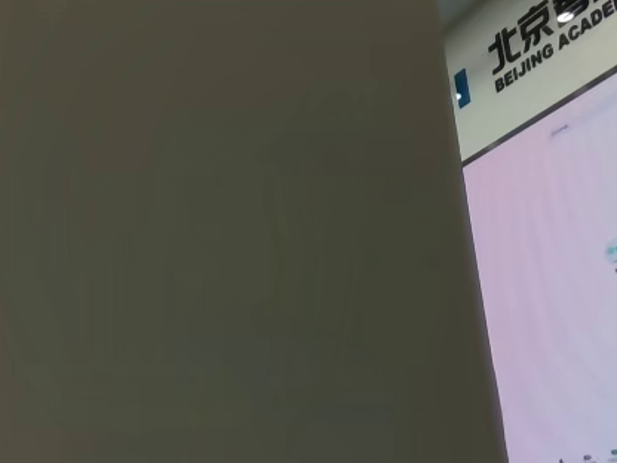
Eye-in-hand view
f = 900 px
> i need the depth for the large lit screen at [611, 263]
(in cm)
476.8 cm.
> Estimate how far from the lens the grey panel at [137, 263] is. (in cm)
51.8 cm.
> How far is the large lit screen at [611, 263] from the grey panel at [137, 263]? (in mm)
4573 mm.
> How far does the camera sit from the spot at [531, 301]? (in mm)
5265 mm.
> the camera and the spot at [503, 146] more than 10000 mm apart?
No.
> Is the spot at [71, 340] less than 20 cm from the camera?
No.
